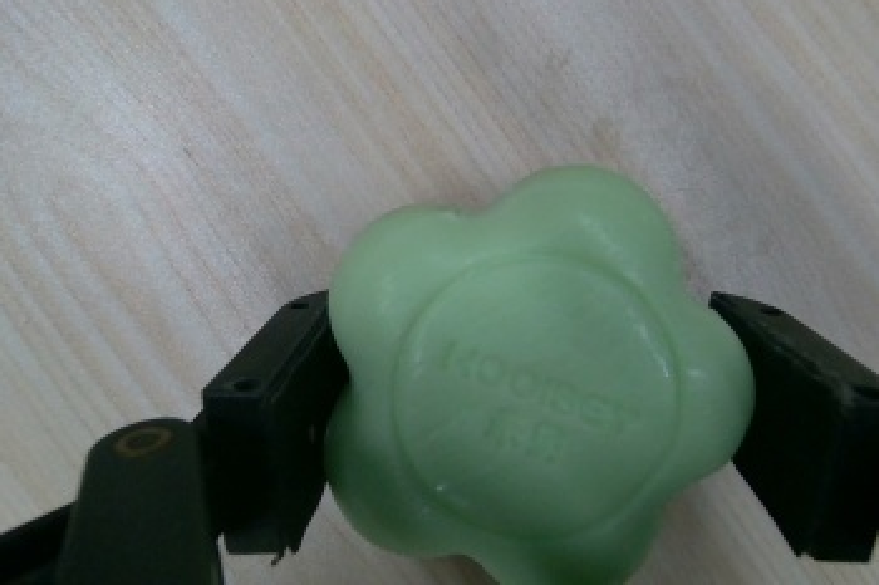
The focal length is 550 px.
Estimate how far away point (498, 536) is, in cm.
6.4
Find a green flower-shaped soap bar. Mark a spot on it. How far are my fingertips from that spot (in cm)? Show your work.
Where the fingertips would meet: pixel (514, 315), depth ≈ 11.2 cm
Green flower-shaped soap bar: pixel (548, 400), depth ≈ 6.2 cm
Ahead = object depth − fingertip depth = 6.2 − 11.2 = -5.0 cm
Right of the fingertips ≈ 0.0 cm
Down from the fingertips ≈ 0.7 cm
Straight-line distance = √(ahead² + right² + down²) = √((-5.0)² + 0.0² + 0.7²) = 5.0 cm
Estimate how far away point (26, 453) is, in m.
0.107
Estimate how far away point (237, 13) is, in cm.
10.3
